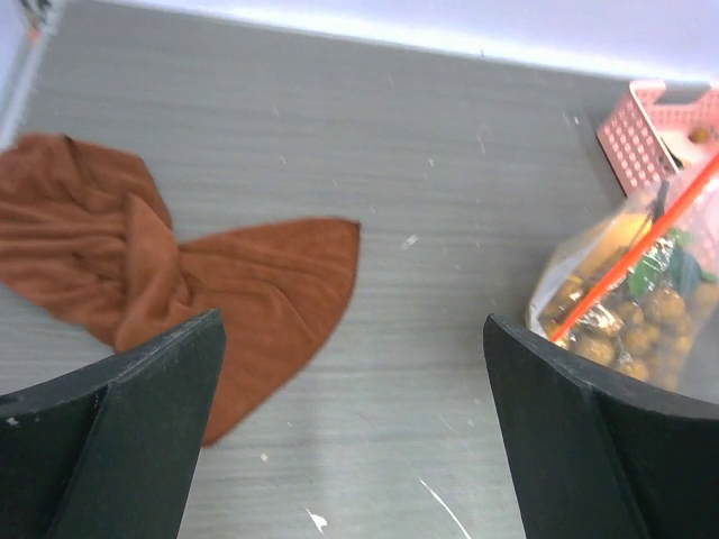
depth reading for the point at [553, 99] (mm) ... 656
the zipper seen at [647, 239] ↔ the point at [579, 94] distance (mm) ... 455
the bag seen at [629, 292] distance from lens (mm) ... 335
